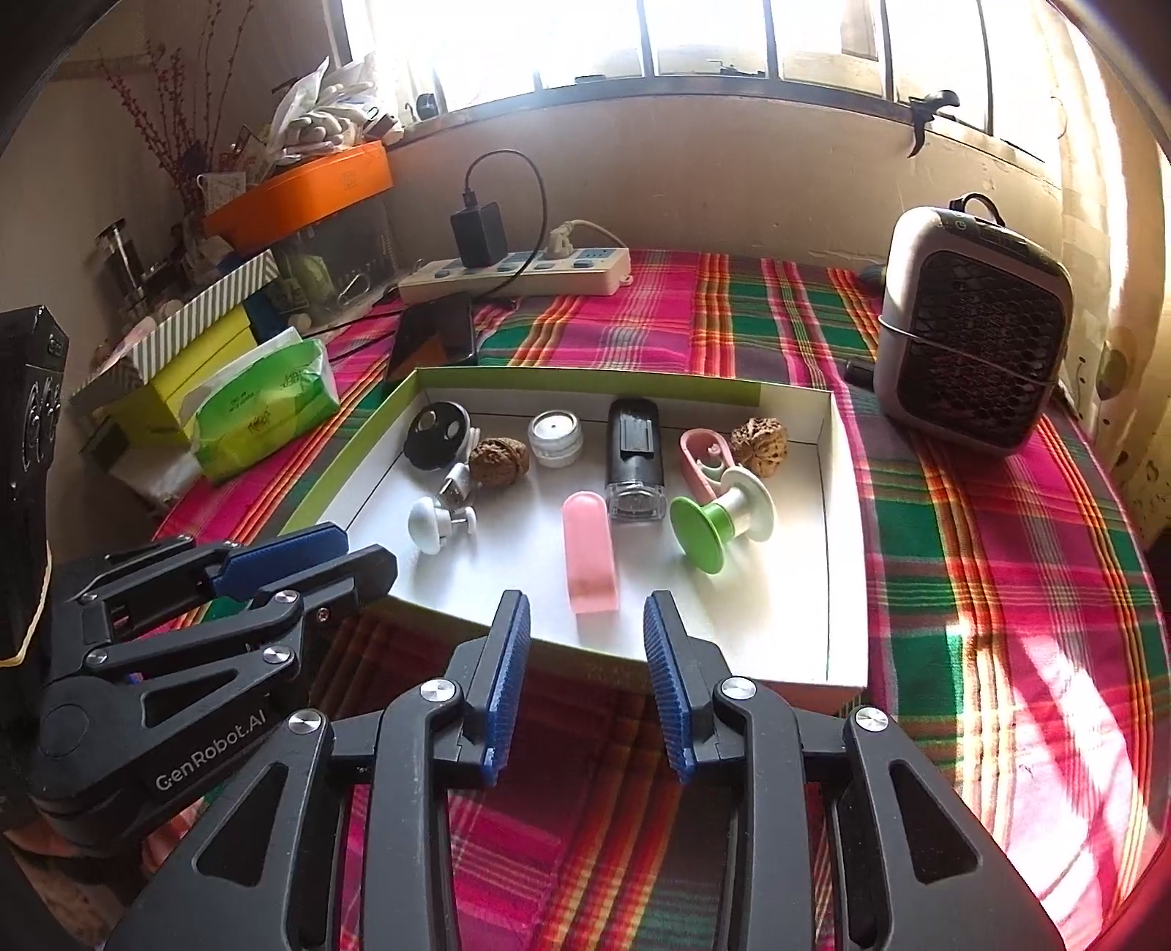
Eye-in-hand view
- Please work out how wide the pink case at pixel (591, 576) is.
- 0.017 metres.
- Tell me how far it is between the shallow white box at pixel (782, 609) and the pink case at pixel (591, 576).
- 0.077 metres.
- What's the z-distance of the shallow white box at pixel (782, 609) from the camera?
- 0.161 metres.
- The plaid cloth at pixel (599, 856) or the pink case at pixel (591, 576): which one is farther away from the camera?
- The pink case.
